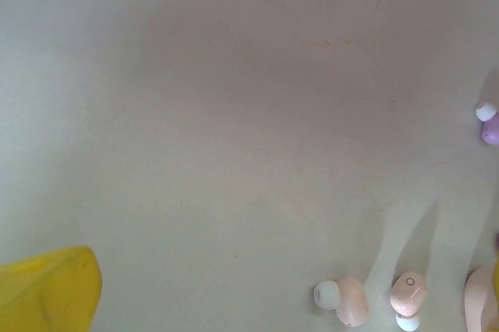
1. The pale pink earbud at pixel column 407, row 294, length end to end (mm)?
26
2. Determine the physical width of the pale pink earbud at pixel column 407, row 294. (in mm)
15
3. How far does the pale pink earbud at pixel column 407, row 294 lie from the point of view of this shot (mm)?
193
